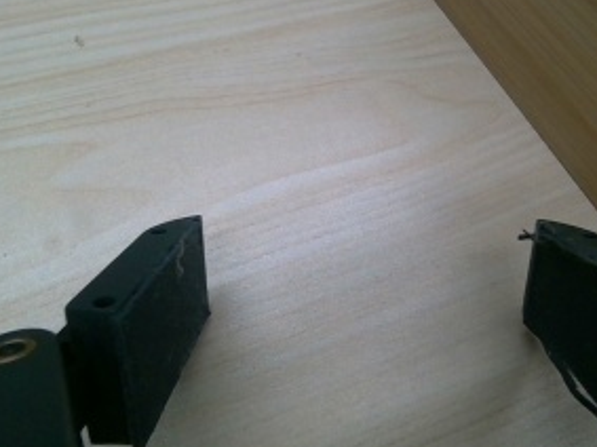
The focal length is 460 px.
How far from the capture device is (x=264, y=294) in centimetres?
10.6

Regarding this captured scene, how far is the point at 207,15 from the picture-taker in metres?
0.156

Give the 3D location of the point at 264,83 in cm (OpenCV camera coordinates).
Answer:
(-1.0, -4.3, 14.0)

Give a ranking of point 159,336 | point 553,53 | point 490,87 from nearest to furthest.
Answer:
point 159,336
point 553,53
point 490,87

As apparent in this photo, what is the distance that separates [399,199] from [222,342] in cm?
5.7

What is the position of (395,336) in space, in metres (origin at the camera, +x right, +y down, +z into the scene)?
(0.022, 0.025, 0.100)

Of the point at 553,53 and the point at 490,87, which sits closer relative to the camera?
the point at 553,53

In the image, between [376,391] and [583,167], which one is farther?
[583,167]

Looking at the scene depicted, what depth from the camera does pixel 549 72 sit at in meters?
0.119

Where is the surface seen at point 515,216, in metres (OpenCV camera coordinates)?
(0.057, -0.002, 0.116)

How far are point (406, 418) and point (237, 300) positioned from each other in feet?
0.145

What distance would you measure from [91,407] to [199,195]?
0.208ft

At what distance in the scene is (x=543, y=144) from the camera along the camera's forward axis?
128mm

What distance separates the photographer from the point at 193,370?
0.322ft

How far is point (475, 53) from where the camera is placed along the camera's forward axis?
14.7cm

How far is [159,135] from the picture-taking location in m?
0.130

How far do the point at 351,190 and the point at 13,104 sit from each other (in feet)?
0.329

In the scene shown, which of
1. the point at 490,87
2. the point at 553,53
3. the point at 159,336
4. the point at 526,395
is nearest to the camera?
the point at 159,336

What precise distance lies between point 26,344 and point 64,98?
95 millimetres

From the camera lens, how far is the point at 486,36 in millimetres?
139

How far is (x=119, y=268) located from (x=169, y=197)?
49 millimetres

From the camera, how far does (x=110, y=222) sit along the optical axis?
4.57 inches
